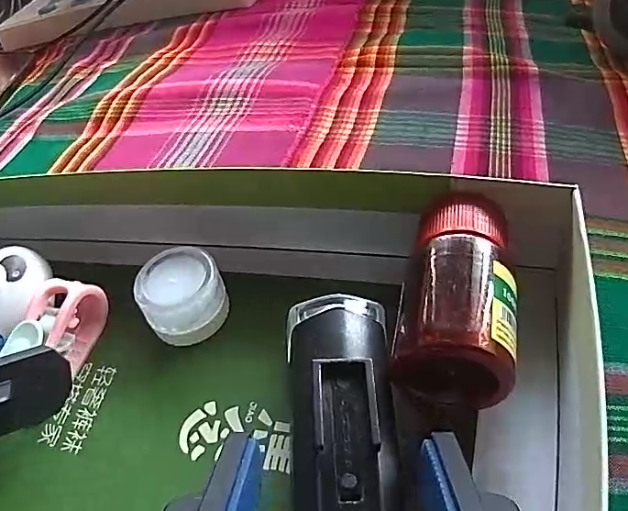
- distance camera the surface at [402, 213]
- It's about 6.6 in away.
- How far do you reckon the surface at [240, 307] is from the surface at [486, 451]?
- 3.5 in or so.
- What's the length of the vector from the surface at [314, 44] to the surface at [434, 382]?
- 9.7 in
- please estimate depth for the surface at [486, 451]
- Estimated at 5.3 in.
